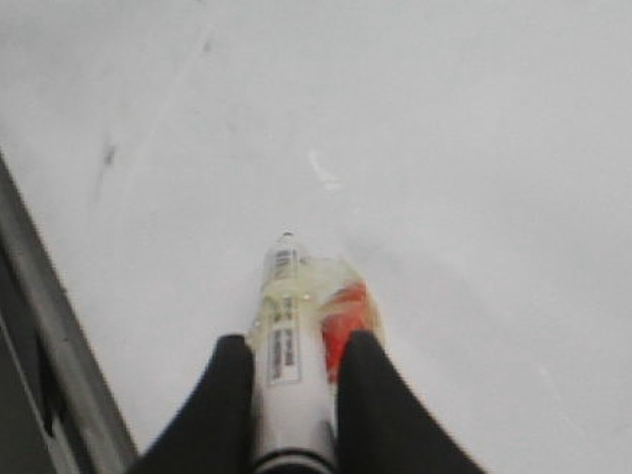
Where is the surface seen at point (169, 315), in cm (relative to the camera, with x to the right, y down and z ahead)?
(-6.4, 3.5, 31.3)

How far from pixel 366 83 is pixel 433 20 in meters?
0.037

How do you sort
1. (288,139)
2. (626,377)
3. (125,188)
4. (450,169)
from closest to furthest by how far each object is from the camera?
(626,377) < (450,169) < (288,139) < (125,188)

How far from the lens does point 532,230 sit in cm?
24.7

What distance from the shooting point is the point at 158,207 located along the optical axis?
0.335 meters

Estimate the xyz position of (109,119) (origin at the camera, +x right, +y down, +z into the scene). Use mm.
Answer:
(-109, -62, 370)

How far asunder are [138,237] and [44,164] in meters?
0.091

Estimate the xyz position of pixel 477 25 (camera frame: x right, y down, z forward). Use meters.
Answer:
(0.065, -0.085, 0.280)

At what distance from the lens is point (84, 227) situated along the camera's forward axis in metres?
0.355

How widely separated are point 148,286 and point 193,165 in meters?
0.060

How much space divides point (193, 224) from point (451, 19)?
0.471 feet

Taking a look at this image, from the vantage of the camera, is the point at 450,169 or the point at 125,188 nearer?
the point at 450,169

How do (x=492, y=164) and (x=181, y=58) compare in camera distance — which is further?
(x=181, y=58)

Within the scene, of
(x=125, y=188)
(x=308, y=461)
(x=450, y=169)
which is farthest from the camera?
(x=125, y=188)

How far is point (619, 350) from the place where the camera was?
22.4 cm

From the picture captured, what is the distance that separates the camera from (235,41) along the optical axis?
34.2 cm

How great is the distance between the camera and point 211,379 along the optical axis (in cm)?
9.6

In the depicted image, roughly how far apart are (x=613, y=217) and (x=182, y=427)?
0.190 meters

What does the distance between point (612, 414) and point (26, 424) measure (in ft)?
3.856

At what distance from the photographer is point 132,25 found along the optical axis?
38.3cm

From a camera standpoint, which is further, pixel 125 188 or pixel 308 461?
pixel 125 188

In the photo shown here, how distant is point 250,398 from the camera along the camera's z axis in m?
0.095

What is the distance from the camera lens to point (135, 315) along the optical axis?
0.323 m
